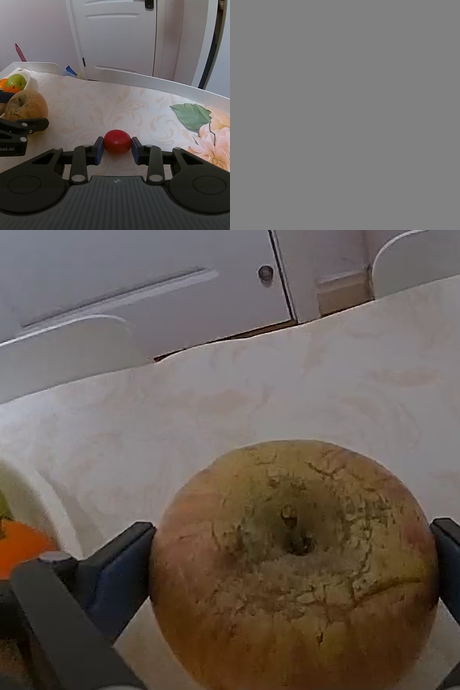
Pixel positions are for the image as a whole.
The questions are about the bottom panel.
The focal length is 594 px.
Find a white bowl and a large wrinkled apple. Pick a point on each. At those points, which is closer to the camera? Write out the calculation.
White bowl: pixel (24, 483), depth: about 19.2 cm
Large wrinkled apple: pixel (292, 562), depth: about 12.0 cm
Compare the depths: 12.0 < 19.2
Closer: large wrinkled apple
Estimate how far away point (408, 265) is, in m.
0.249
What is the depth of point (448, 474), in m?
0.203
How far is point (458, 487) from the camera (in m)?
0.199
